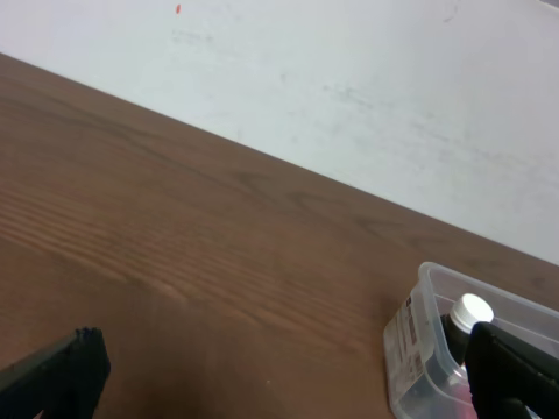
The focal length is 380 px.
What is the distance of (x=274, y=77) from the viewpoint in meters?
0.571

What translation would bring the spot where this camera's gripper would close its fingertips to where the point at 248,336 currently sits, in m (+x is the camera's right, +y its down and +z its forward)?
(-0.028, 0.086, 0.260)

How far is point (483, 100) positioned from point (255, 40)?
1.123 ft

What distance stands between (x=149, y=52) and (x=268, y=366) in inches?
19.19

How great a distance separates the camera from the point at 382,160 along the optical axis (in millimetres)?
622

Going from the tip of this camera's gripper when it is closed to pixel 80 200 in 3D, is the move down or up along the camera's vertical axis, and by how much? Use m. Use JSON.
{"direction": "up", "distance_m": 0.043}

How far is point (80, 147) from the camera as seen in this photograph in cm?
49.0

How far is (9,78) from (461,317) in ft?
2.199

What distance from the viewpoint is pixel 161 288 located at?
36.3 cm

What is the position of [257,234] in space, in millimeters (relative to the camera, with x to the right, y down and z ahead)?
(-27, 31, 478)

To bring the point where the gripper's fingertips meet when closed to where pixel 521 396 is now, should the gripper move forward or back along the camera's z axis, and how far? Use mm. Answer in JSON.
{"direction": "back", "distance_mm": 21}

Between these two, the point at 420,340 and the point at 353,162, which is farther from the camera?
the point at 353,162

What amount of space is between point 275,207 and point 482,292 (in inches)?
10.89

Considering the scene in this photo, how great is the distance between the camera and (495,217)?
65.0cm

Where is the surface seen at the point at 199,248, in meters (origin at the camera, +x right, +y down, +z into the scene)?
(-0.089, 0.044, 0.424)

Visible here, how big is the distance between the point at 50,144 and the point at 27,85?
0.163 m

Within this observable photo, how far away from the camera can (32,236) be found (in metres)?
0.357

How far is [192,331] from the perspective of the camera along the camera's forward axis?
339 millimetres

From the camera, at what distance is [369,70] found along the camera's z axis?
546 mm

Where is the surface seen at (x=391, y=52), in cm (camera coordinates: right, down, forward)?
(15.8, -22.0, 52.9)

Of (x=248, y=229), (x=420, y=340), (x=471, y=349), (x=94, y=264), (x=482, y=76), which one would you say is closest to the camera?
(x=471, y=349)

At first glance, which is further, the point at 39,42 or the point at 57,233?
the point at 39,42

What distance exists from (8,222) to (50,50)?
1.211 ft

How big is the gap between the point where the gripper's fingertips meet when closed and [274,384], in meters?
0.260

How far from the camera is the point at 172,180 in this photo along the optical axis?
1.650 feet

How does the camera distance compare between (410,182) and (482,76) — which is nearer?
(482,76)

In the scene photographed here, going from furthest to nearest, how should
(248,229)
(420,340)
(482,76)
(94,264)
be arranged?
(482,76) → (248,229) → (94,264) → (420,340)
